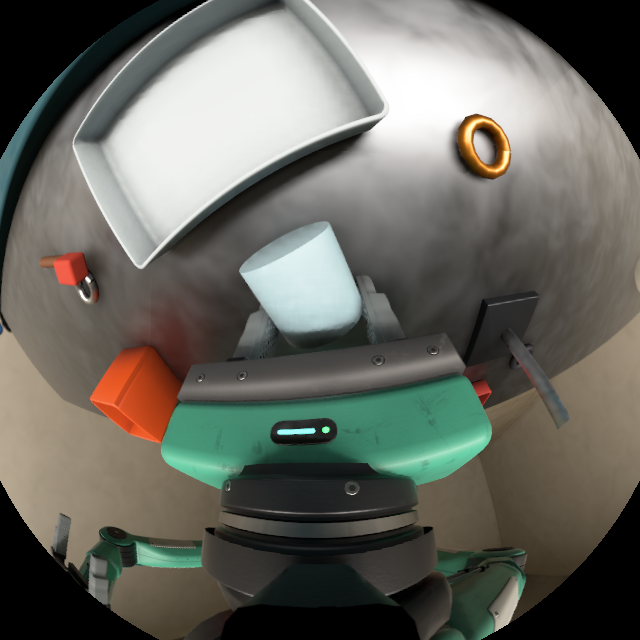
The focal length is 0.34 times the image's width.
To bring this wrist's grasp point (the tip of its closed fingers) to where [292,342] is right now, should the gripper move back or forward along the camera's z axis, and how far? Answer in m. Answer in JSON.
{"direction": "back", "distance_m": 0.037}

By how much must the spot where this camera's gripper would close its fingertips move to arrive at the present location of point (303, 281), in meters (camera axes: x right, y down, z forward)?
(-0.006, 0.003, -0.066)

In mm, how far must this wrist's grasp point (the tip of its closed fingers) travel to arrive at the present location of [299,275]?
69

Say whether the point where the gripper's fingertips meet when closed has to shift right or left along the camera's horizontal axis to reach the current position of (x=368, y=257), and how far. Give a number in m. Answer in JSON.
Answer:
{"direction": "right", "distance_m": 0.036}

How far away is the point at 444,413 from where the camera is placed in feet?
0.16

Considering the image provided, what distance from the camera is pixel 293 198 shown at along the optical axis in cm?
12.2

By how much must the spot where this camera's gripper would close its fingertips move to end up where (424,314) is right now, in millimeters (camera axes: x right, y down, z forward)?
(95, 15, 14)

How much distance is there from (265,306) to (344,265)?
48 millimetres

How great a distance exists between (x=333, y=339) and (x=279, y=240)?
0.227ft

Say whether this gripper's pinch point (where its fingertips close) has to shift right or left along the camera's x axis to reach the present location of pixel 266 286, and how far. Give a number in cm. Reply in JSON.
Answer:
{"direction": "left", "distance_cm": 2.4}

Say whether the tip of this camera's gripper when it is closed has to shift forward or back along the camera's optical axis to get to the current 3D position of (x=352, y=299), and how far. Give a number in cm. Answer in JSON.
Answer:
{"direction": "back", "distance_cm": 4.6}

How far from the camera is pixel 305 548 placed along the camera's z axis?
0.080 ft

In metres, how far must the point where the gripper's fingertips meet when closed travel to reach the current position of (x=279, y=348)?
0.07

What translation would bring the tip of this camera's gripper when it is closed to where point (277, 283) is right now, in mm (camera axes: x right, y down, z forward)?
(-18, 4, -67)

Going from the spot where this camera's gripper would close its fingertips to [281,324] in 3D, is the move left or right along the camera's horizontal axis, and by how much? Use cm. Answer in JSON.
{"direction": "left", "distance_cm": 2.0}

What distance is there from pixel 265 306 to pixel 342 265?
4.6cm

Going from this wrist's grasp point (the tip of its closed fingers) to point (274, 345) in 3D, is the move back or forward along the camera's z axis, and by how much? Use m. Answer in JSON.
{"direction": "back", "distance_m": 0.031}

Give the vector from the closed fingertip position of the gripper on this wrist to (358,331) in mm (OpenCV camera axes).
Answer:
(35, 30, 24)

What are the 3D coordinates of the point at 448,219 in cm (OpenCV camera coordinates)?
(9.4, -7.3, 12.6)

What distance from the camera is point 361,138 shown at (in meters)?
0.10
